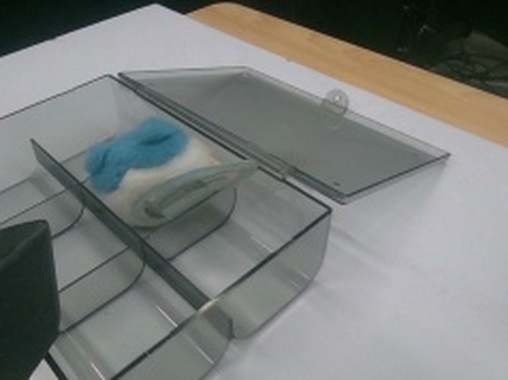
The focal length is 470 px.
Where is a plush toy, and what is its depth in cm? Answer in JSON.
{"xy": [154, 169], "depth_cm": 22.5}
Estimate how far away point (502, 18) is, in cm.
162.9
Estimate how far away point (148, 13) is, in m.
0.511
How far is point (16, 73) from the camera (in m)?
0.415
